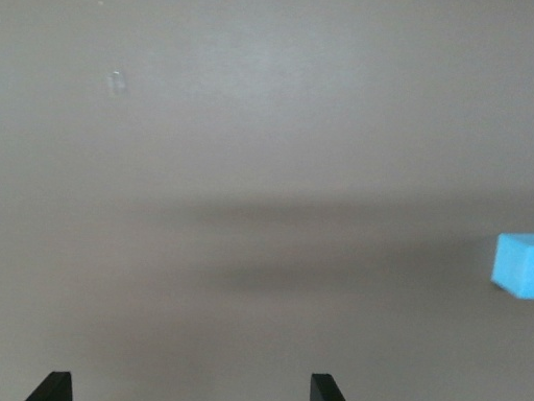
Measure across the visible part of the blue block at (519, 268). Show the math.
Physical size ≈ 7.5 cm
Edges: (519, 298), (521, 234)
Apparent size = √((521 − 519)² + (298 − 234)²) = 64 px
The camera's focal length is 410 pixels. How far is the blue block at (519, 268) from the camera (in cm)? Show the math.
Depth = focal length × physical size ÷ apparent size = 410 × 7.5 ÷ 64 = 48.0 cm
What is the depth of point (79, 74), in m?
0.504
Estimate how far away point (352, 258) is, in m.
0.523
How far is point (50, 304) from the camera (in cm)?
58.7
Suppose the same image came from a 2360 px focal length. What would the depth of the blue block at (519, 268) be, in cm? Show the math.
Depth = focal length × physical size ÷ apparent size = 2360 × 7.5 ÷ 64 = 276.6 cm
